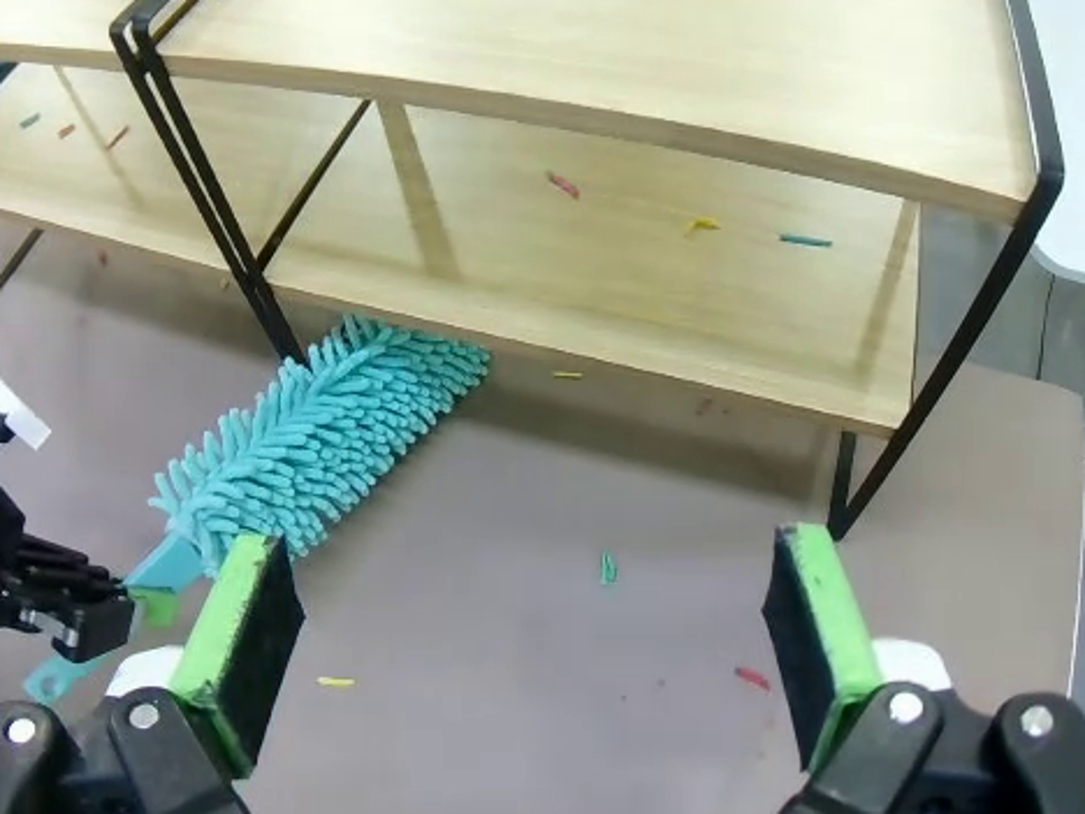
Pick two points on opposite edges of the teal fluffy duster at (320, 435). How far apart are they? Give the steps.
Physical span ≈ 9.5 cm
Edge pixels: (271, 386), (371, 486)
Span in the image = √((371 − 271)² + (486 − 386)²) = 141 px
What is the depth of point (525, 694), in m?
0.510
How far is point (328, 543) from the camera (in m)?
0.580
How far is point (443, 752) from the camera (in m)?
0.491
